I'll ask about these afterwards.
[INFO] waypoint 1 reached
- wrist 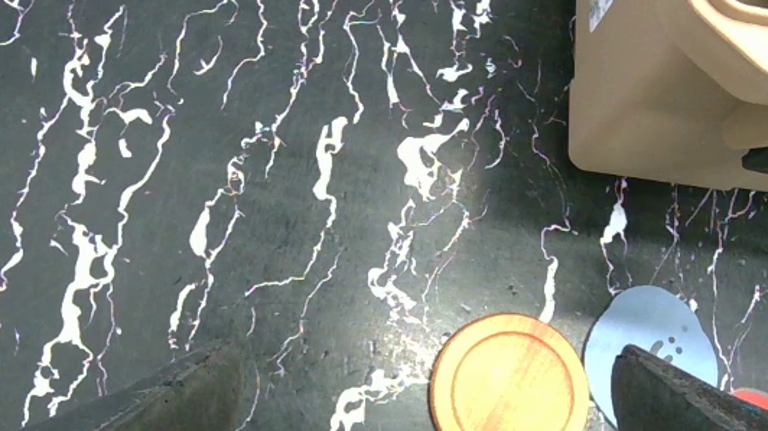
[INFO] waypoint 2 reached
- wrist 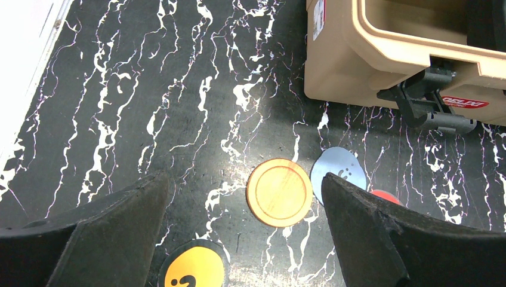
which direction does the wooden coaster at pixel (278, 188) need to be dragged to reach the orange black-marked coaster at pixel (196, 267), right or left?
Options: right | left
left
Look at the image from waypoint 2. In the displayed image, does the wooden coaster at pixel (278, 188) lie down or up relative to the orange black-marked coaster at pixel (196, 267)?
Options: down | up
up
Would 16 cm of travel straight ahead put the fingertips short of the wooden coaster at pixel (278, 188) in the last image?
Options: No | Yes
No
